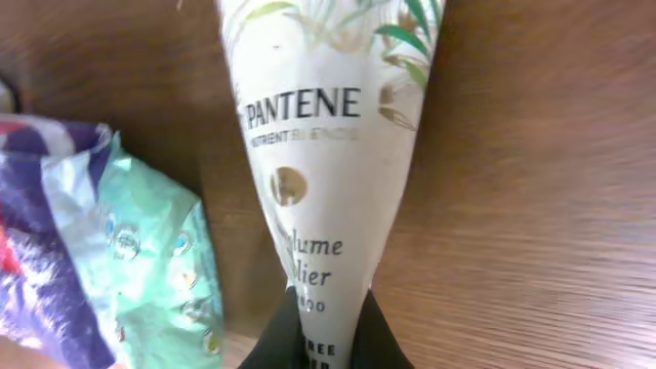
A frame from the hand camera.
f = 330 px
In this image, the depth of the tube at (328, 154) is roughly 62 millimetres.
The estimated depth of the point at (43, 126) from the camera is 146 millimetres.
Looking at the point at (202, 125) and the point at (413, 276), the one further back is the point at (202, 125).
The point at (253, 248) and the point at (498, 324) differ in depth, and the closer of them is the point at (498, 324).
